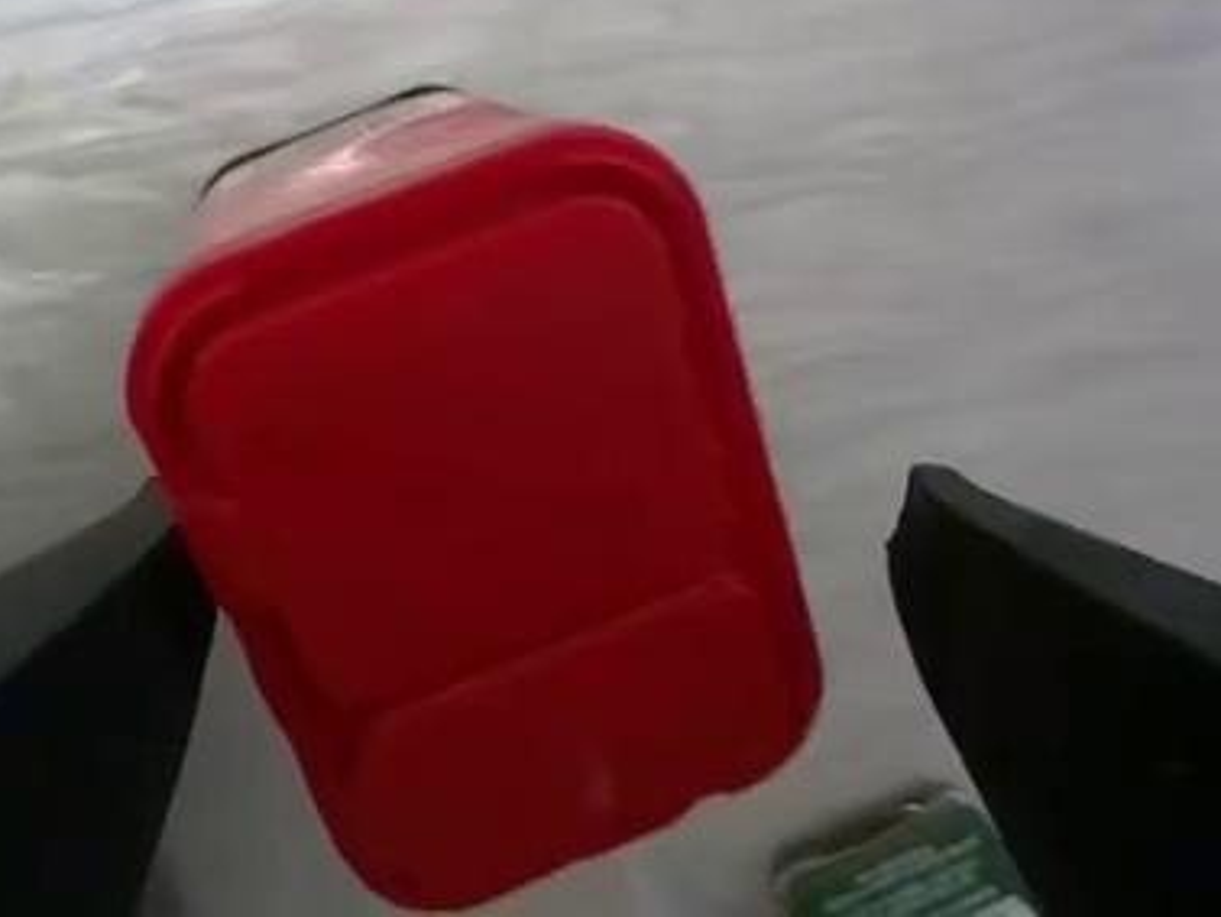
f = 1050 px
The red-lidded spice box located at x=480, y=513: how wide? I need it in centimeters. Reply in plain English.
That'd be about 4.7 centimetres.

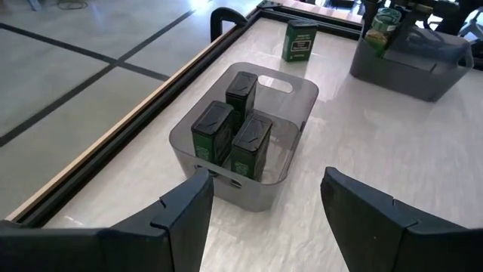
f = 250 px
The lone dark tin located at x=299, y=39: how wide? I need it in centimeters. Reply in plain English.
That'd be about 6.4 centimetres.

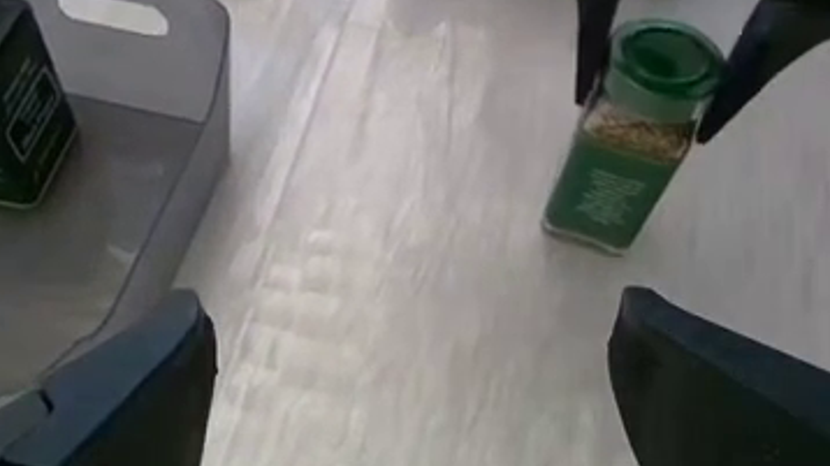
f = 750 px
The round oregano jar located at x=610, y=156: how wide? I need it in centimeters. Reply in plain English.
That'd be about 4.5 centimetres.

